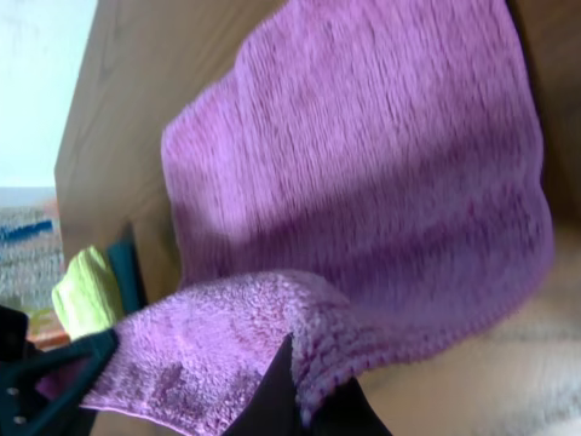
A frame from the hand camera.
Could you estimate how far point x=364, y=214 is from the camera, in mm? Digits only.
178
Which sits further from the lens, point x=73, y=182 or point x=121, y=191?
point x=73, y=182
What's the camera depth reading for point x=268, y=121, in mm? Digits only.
236
